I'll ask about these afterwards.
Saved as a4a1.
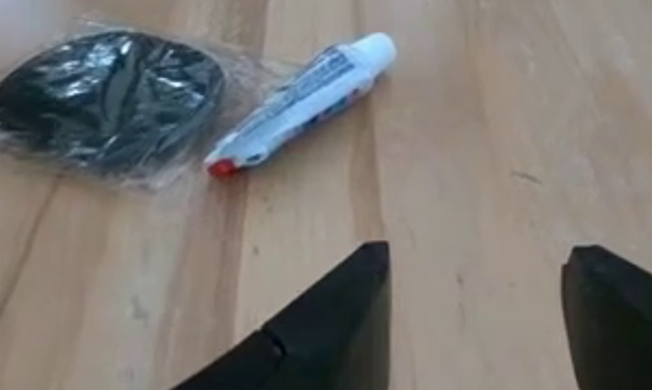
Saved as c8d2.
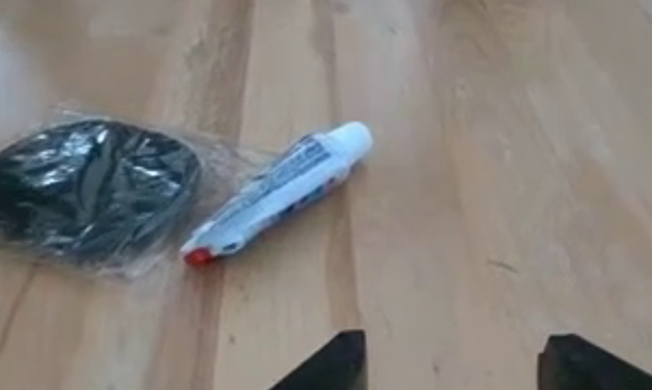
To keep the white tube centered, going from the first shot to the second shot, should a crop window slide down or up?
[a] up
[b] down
[b] down
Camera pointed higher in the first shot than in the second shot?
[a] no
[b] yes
[a] no
